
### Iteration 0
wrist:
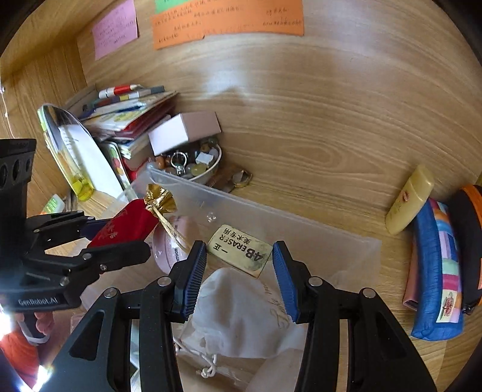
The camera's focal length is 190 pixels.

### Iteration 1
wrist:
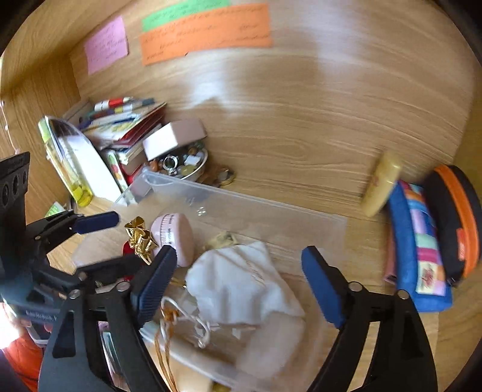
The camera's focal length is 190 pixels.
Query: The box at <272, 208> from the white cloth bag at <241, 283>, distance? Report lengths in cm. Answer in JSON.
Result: {"answer_cm": 7.9}
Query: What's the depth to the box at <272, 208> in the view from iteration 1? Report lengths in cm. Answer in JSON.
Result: {"answer_cm": 18.0}
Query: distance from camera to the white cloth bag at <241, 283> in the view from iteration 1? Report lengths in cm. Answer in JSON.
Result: {"answer_cm": 13.1}
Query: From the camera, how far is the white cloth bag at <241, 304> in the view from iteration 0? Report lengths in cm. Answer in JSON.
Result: {"answer_cm": 10.6}
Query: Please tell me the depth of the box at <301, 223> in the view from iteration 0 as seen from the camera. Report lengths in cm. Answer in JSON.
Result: {"answer_cm": 14.1}
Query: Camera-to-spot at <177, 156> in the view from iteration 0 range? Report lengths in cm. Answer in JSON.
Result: {"answer_cm": 22.9}
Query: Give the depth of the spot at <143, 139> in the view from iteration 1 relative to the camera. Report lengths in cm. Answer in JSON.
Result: {"answer_cm": 25.5}
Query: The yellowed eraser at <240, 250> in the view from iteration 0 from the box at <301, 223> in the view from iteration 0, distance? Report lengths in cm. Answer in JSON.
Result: {"answer_cm": 5.7}
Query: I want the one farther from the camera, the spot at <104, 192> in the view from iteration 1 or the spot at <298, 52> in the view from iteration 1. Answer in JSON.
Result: {"answer": "spot at <104, 192> in the view from iteration 1"}
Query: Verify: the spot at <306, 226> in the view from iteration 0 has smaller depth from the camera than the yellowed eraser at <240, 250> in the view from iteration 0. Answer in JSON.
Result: {"answer": false}
